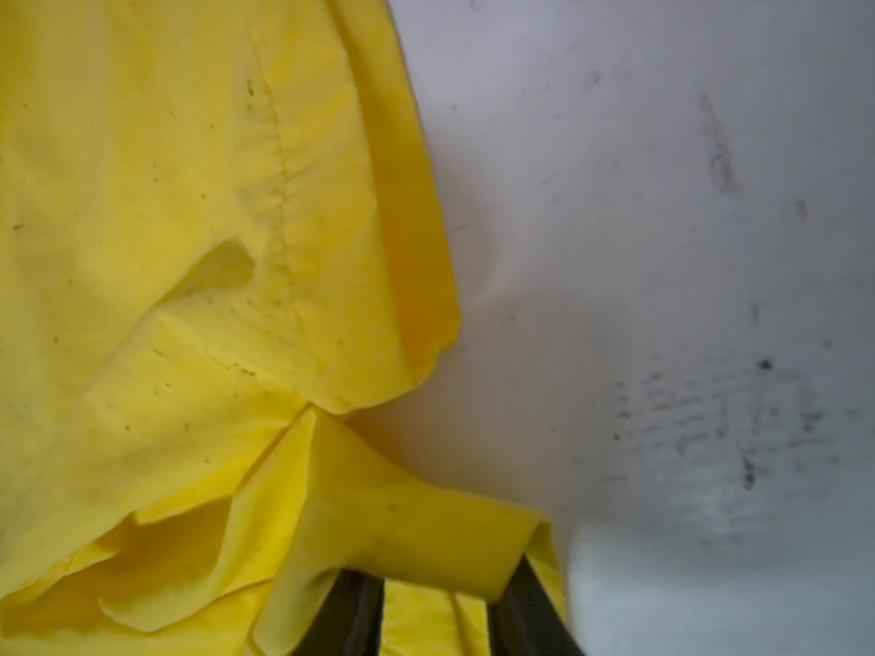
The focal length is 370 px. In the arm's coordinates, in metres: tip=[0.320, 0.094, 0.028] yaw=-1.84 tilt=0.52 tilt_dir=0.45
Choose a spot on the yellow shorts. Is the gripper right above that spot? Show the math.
Yellow shorts: pixel (110, 226)
Where the gripper would land: (452, 496)
Offset right in the picture ≈ -0.127 m
Offset up in the picture ≈ 0.079 m
Picture right, in the arm's axes = (cos(yaw), sin(yaw)) = (cos(-1.84), sin(-1.84)) = (-0.266, -0.964)
Picture up, in the arm's axes = (-sin(yaw), cos(yaw)) = (0.964, -0.266)
Move = offset right × picture right + offset up × picture up = -0.127 × (-0.266, -0.964) + 0.079 × (0.964, -0.266) = (0.110, 0.101) m
Goal = tip + move = (0.320, 0.094) + (0.110, 0.101) = (0.430, 0.195) m
Distance to move = √(0.110² + 0.101²) = 0.149 m
Lined up (within 0.02 m)? 0.149 ≥ 0.02, so no
